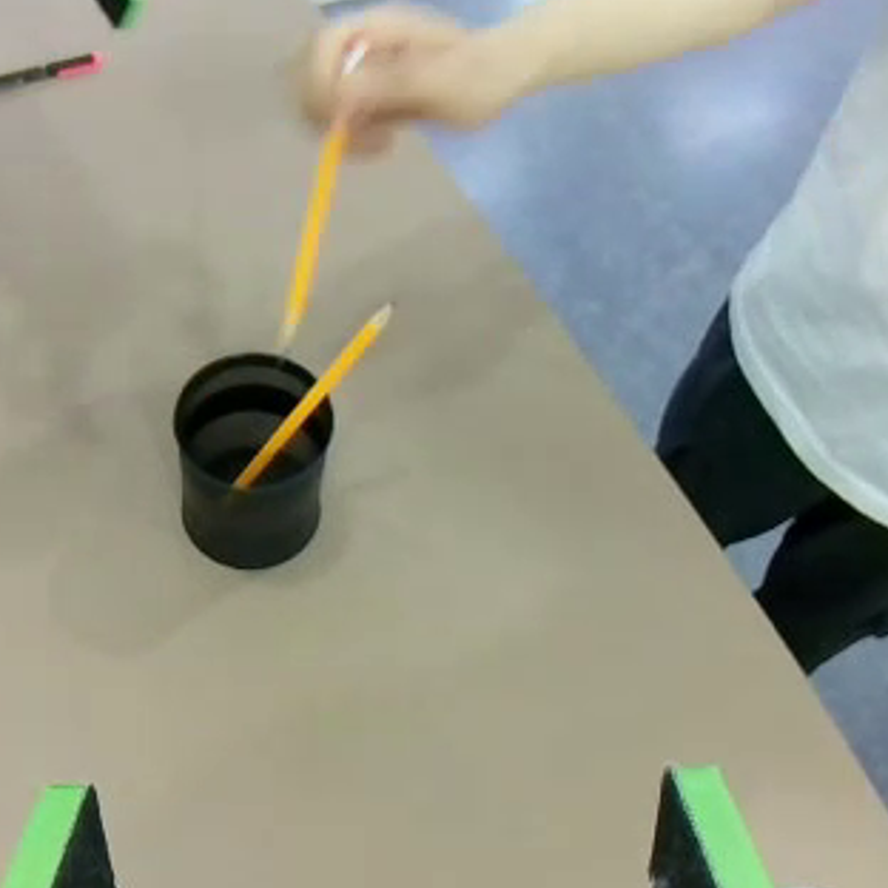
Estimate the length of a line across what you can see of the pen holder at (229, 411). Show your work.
True size ~ 12.0 cm
Edges: (254, 354), (254, 567)
Size in the image = 567 - 354 = 213 px
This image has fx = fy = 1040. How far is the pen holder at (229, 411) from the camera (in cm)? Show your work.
Distance = focal length * true size / size in the image = 1040 * 12.0 / 213 = 58.6 cm
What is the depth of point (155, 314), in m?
0.67
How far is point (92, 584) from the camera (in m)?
0.58
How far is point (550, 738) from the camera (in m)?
0.56
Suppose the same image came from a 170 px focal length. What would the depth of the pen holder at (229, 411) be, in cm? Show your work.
Distance = focal length * true size / size in the image = 170 * 12.0 / 213 = 9.6 cm
